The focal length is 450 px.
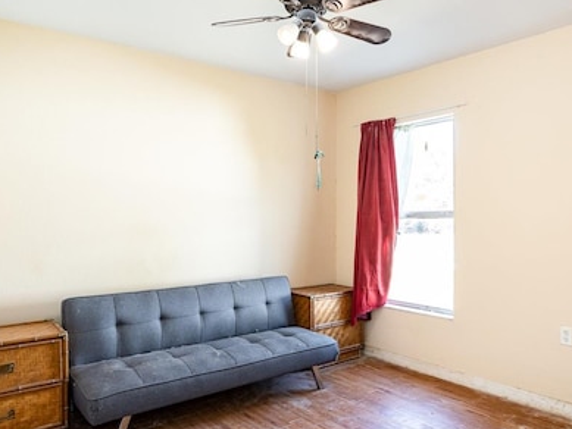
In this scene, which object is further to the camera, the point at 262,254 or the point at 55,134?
the point at 262,254

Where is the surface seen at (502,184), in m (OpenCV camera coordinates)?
(1.57, -0.22, 3.13)

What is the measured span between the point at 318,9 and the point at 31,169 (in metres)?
2.10

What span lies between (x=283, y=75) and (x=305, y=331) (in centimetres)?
221

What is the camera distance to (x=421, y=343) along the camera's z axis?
3.67 m

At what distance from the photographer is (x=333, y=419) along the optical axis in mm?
2850

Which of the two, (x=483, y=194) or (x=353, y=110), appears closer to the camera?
(x=483, y=194)

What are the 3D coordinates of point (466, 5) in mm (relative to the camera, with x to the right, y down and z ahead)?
(1050, -1212, 2524)

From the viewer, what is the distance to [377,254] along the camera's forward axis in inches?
153

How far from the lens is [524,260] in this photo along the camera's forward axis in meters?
3.00

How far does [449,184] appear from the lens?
11.6 feet

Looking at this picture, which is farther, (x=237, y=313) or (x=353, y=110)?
(x=353, y=110)

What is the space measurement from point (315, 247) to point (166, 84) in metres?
1.97

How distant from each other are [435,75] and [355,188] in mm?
1264

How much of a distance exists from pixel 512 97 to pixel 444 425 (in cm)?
226

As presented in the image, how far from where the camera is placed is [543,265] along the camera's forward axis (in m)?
2.89

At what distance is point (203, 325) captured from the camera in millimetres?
3352

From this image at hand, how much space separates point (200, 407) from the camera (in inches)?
123

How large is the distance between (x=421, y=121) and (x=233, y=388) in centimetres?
255

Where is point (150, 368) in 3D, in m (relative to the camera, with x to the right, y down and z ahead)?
(-0.79, 0.91, 2.72)

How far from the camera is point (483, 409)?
2911mm
